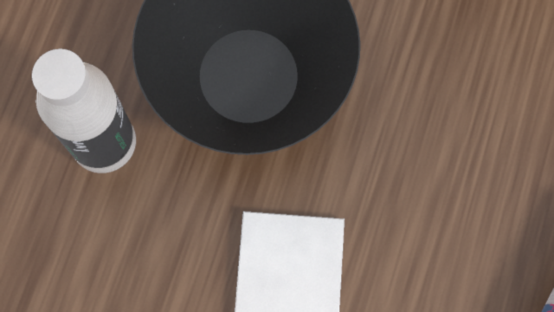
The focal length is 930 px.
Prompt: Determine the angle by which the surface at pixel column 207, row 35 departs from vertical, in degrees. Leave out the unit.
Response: 34

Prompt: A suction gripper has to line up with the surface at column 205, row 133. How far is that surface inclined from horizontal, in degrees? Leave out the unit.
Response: 59

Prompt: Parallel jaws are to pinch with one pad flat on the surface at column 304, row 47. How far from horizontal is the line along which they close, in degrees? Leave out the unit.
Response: 34

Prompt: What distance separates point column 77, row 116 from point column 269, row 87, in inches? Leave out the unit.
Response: 6.6

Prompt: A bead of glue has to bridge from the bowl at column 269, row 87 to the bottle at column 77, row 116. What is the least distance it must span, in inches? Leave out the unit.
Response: 0.6

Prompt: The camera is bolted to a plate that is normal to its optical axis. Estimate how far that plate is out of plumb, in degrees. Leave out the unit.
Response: 76

